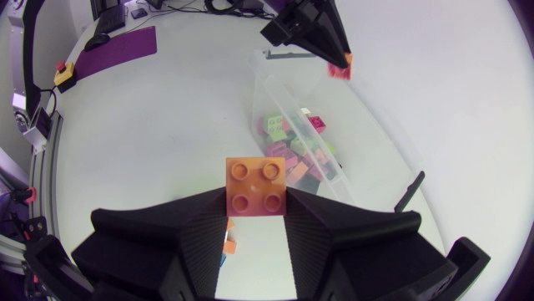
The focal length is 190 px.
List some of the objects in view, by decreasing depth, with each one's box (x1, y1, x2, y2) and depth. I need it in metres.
1. purple mouse pad: [75, 26, 157, 80], 0.479 m
2. pink toy brick: [308, 116, 326, 133], 0.381 m
3. clear plastic bin: [249, 50, 416, 212], 0.376 m
4. pink toy brick: [266, 141, 287, 157], 0.296 m
5. light green toy brick: [266, 130, 287, 145], 0.282 m
6. light green toy brick: [263, 113, 283, 134], 0.281 m
7. pink toy brick: [284, 148, 299, 170], 0.263 m
8. pink toy brick: [287, 162, 309, 185], 0.244 m
9. light green toy brick: [290, 138, 306, 156], 0.235 m
10. pink toy brick: [315, 149, 328, 165], 0.180 m

